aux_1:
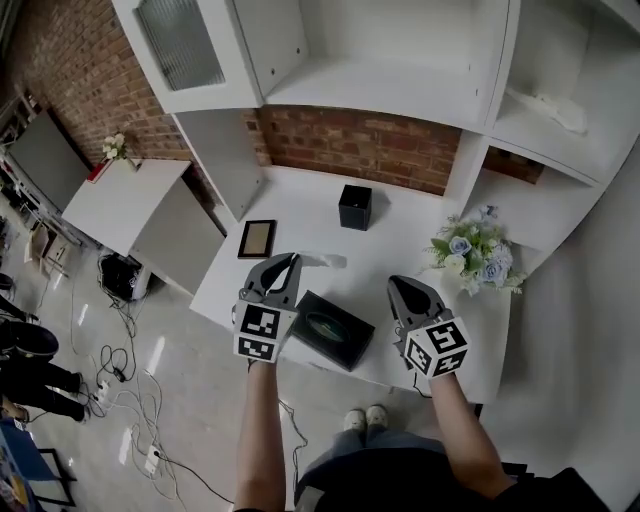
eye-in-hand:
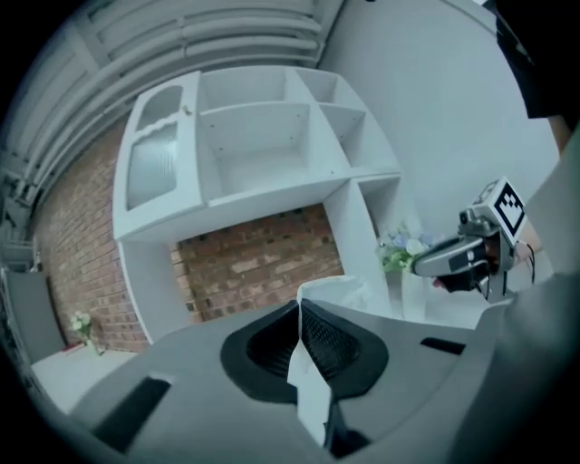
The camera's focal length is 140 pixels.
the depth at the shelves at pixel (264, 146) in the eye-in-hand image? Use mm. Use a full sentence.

The distance from the camera to the shelves at pixel (264, 146) in the eye-in-hand image is 543 mm.

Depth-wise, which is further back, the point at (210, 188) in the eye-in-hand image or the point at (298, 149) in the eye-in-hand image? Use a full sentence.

Of the point at (210, 188) in the eye-in-hand image and the point at (298, 149) in the eye-in-hand image, the one with the larger depth is the point at (298, 149) in the eye-in-hand image.

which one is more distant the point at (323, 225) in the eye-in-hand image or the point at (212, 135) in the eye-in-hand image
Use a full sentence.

Checking the point at (323, 225) in the eye-in-hand image against the point at (212, 135) in the eye-in-hand image, the farther from the camera turns out to be the point at (323, 225) in the eye-in-hand image.

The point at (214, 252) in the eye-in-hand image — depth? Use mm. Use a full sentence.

The camera is separated from the point at (214, 252) in the eye-in-hand image by 532 mm.

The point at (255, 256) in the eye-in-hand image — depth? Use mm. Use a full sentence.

In camera coordinates, the point at (255, 256) in the eye-in-hand image has a depth of 567 mm.

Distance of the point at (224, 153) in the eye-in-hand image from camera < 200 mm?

No.

